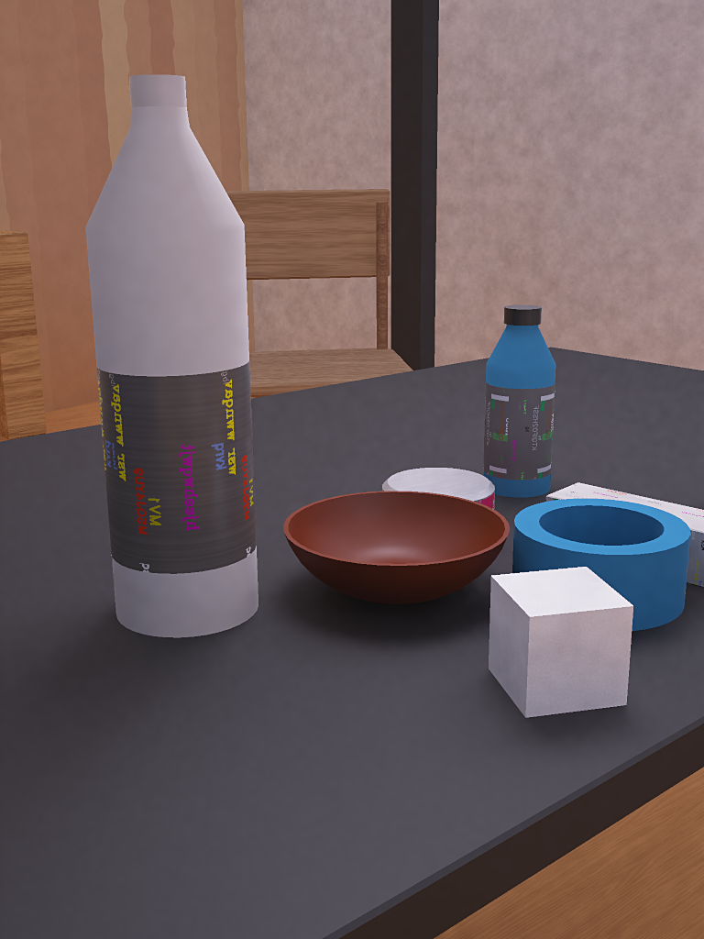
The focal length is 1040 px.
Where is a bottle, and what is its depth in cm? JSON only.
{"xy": [520, 407], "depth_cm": 83.6}
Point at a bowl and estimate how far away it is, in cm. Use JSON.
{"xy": [396, 540], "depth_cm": 72.4}
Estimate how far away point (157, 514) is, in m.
0.585
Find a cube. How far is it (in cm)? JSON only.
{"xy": [559, 641], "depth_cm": 50.6}
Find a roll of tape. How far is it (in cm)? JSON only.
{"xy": [620, 567], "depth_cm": 59.6}
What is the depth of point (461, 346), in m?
4.195
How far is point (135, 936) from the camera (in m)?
0.369
